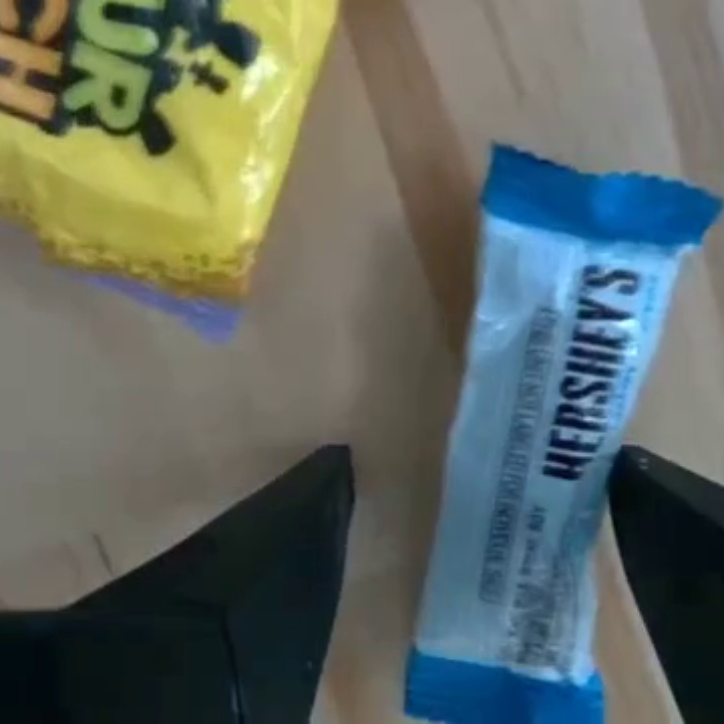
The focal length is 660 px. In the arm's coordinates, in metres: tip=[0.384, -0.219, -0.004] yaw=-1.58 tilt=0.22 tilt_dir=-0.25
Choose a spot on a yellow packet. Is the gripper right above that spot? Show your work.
Yellow packet: at (71, 111)
Where the gripper would land: (488, 473)
Error right in the picture ≈ -0.053 m
Error up in the picture ≈ 0.053 m
Picture right, in the arm's axes = (cos(yaw), sin(yaw)) = (cos(-1.58), sin(-1.58)) = (-0.009, -1.000)
Picture up, in the arm's axes = (-sin(yaw), cos(yaw)) = (1.000, -0.009)
Move = error right × picture right + error up × picture up = -0.053 × (-0.009, -1.000) + 0.053 × (1.000, -0.009) = (0.053, 0.053) m
New position = tip + move = (0.384, -0.219) + (0.053, 0.053) = (0.437, -0.166) m
Distance to move = √(0.053² + 0.053²) = 0.075 m
Lined up (within 0.02 m)? 0.075 ≥ 0.02, so no
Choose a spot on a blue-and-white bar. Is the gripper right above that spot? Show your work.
Blue-and-white bar: at (552, 421)
Where the gripper would land: (488, 473)
Error right in the picture ≈ 0.007 m
Error up in the picture ≈ 0.012 m
Picture right, in the arm's axes = (cos(yaw), sin(yaw)) = (cos(-1.58), sin(-1.58)) = (-0.009, -1.000)
Picture up, in the arm's axes = (-sin(yaw), cos(yaw)) = (1.000, -0.009)
Move = error right × picture right + error up × picture up = 0.007 × (-0.009, -1.000) + 0.012 × (1.000, -0.009) = (0.012, -0.007) m
New position = tip + move = (0.384, -0.219) + (0.012, -0.007) = (0.396, -0.226) m
Distance to move = √(0.012² + (-0.007)²) = 0.014 m
Lined up (within 0.02 m)? 0.014 < 0.02, so yes
